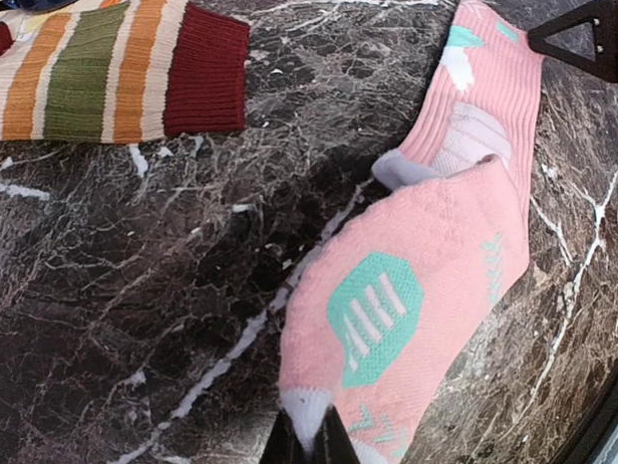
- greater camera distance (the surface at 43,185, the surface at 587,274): The surface at 587,274
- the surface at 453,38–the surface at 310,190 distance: 16.1 centimetres
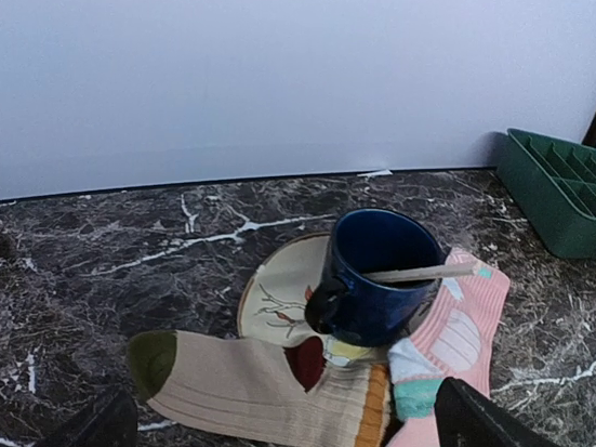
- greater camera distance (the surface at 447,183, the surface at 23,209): The surface at 447,183
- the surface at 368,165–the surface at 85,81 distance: 40.8 centimetres
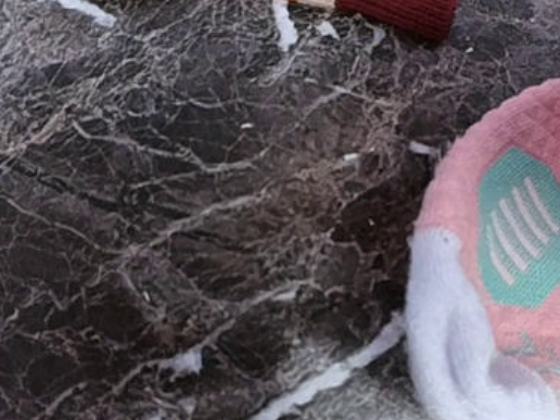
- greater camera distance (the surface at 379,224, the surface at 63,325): The surface at 379,224
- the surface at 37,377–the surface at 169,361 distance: 3.6 centimetres
